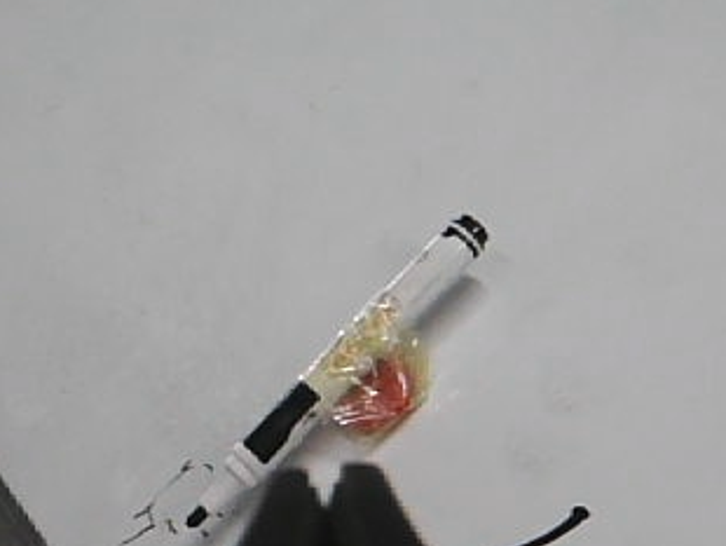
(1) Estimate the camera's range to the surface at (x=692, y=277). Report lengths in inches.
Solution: 14.7 inches
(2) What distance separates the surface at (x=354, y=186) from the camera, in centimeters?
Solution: 46.7 centimeters
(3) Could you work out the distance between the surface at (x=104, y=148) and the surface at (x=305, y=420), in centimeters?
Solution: 22.5 centimeters
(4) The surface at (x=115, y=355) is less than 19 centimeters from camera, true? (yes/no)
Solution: no
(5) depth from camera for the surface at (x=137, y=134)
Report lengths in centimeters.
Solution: 55.2 centimeters
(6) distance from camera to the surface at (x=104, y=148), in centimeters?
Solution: 55.6 centimeters
